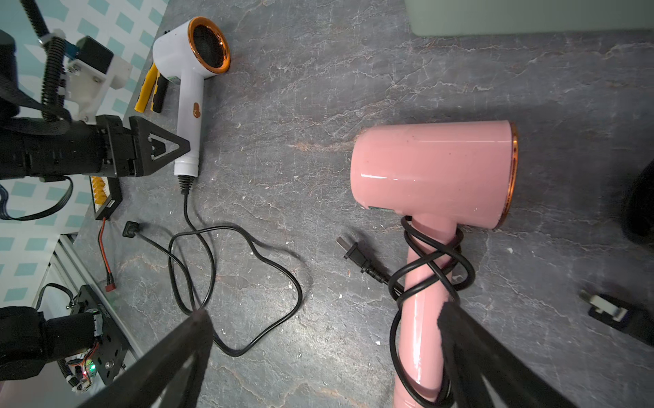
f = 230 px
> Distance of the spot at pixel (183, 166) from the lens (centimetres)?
Roughly 35.9cm.
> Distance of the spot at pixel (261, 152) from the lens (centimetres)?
Roughly 33.2cm.
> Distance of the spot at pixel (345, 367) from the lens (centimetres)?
Roughly 23.2cm.
